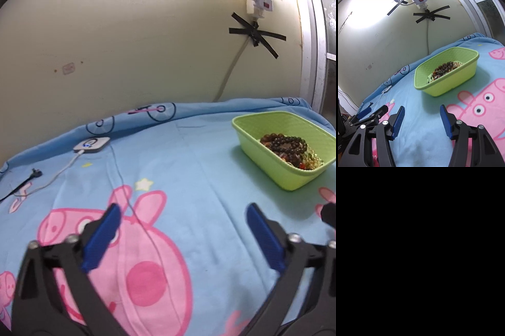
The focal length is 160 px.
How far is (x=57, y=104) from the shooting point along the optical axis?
0.320 meters

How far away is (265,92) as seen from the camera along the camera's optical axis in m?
0.395

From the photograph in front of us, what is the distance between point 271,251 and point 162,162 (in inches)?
8.67

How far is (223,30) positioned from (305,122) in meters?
0.306

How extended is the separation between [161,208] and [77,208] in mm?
134

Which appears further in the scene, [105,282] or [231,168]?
[231,168]

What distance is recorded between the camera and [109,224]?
3.37 inches

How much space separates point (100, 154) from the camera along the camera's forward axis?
326mm

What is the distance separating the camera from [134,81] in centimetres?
33.8

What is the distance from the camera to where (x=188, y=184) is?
0.220 metres

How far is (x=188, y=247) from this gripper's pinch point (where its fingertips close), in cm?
5.5

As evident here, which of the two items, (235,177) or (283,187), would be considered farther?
(235,177)

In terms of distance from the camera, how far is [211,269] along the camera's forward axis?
0.126 metres

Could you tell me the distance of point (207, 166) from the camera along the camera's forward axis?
0.244m

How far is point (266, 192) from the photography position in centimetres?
18.1

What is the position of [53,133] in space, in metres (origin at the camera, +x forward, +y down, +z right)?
(0.362, -0.094, -0.329)

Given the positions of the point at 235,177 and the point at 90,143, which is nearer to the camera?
the point at 235,177

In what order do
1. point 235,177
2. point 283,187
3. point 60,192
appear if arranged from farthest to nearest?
point 60,192, point 235,177, point 283,187

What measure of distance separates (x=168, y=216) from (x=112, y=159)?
177 mm

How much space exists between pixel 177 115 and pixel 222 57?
0.671ft

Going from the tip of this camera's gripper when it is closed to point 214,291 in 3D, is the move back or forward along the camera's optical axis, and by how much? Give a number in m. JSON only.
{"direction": "back", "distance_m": 0.024}

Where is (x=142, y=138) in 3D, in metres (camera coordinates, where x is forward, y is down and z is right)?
(0.343, -0.063, -0.057)

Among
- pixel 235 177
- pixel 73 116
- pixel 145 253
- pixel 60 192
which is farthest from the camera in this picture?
pixel 73 116

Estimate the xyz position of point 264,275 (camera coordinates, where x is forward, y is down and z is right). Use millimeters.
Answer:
(104, 104, 87)

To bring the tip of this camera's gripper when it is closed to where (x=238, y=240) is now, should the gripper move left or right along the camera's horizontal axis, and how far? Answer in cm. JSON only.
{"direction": "right", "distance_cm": 5.9}

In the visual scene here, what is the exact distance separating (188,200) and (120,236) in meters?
0.096

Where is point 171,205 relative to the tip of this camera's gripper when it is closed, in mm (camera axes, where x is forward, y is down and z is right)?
(65, 15, -8)
